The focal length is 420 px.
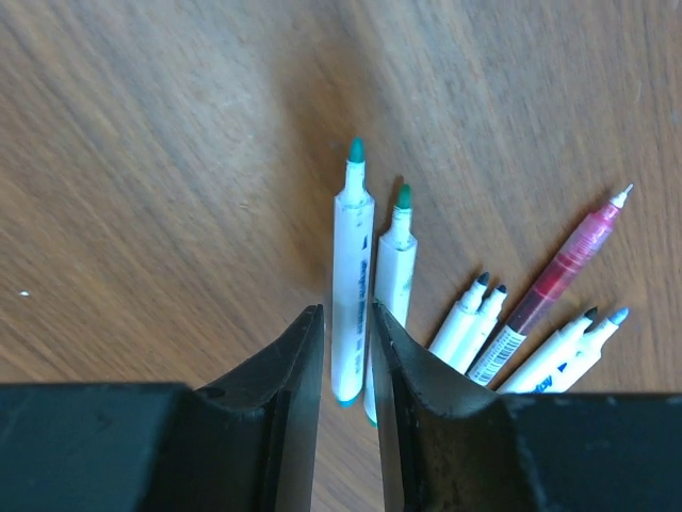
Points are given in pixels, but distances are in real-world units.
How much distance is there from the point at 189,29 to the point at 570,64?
10.7cm

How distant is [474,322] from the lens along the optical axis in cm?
16.1

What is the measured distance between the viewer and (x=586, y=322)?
164 millimetres

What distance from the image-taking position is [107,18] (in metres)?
0.109

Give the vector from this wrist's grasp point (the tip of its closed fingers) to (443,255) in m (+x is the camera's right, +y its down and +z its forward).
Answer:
(0.036, -0.020, 0.003)

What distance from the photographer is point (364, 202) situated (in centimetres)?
13.1

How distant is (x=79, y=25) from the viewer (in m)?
0.110

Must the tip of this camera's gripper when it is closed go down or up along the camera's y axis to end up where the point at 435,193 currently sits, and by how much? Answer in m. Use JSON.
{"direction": "up", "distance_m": 0.041}

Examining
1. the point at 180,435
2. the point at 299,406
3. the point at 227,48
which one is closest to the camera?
the point at 180,435

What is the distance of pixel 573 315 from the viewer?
17.0 cm

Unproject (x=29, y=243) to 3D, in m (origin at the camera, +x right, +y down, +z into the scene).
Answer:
(-0.110, -0.007, 0.143)

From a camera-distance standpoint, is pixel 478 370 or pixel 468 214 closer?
pixel 468 214

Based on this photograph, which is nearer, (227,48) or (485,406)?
(485,406)

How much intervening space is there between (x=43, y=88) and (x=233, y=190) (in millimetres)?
59

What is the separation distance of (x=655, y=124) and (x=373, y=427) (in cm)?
16.6

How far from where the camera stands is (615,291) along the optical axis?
16.4cm

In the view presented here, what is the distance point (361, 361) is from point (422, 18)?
0.121m

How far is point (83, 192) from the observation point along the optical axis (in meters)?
0.134

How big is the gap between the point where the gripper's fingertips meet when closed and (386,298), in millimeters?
16

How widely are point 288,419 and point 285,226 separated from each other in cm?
9.4

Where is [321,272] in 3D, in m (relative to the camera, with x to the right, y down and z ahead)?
(-0.010, 0.004, 0.154)

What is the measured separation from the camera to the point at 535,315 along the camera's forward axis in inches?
6.23

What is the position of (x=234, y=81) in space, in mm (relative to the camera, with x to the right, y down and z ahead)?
(-33, -51, 119)

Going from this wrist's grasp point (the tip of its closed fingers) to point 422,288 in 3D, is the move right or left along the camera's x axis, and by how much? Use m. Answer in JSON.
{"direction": "right", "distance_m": 0.029}

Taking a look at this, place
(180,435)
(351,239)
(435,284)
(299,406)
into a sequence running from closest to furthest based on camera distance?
1. (180,435)
2. (299,406)
3. (351,239)
4. (435,284)

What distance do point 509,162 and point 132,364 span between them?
166 mm

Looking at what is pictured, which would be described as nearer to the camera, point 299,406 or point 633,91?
point 299,406
